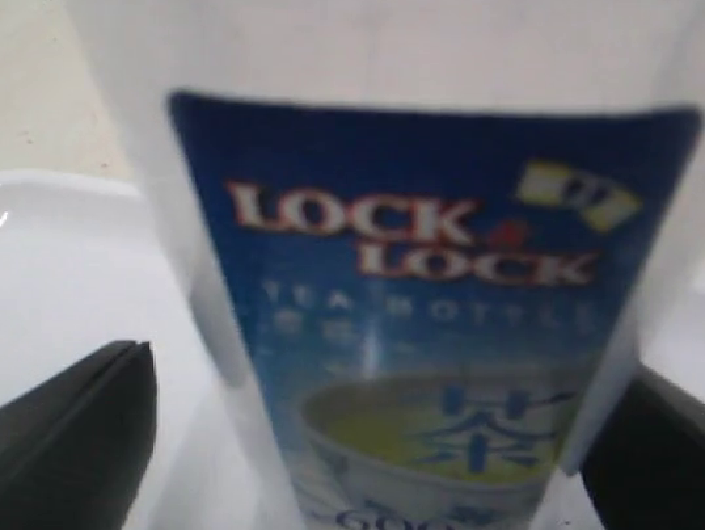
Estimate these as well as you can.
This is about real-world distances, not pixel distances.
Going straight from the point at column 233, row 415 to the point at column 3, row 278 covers 8.1 cm.
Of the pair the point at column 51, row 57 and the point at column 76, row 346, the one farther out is the point at column 51, row 57.
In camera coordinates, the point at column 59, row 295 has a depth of 17.7 cm.
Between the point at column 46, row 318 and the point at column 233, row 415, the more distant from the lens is the point at column 46, row 318.
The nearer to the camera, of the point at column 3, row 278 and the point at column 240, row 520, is the point at column 240, row 520.
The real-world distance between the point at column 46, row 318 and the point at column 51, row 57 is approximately 14.1 cm.
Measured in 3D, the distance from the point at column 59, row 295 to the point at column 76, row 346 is 1.9 cm.
